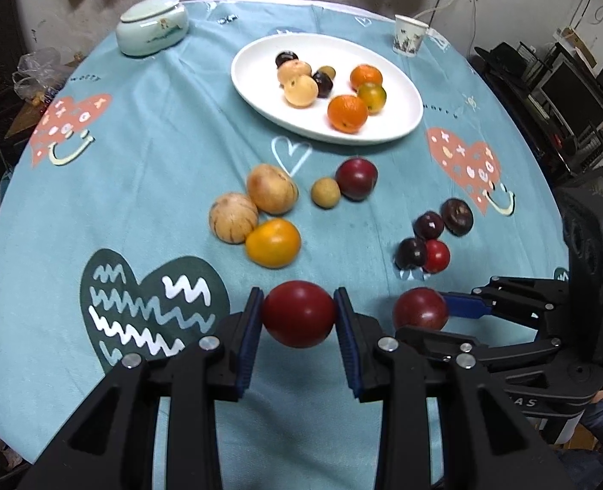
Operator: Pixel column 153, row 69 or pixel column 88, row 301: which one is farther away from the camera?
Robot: pixel column 153, row 69
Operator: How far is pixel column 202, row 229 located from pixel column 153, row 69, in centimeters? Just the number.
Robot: 29
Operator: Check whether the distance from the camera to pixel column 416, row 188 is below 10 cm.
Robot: no
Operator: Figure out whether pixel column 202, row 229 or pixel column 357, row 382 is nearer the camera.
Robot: pixel column 357, row 382
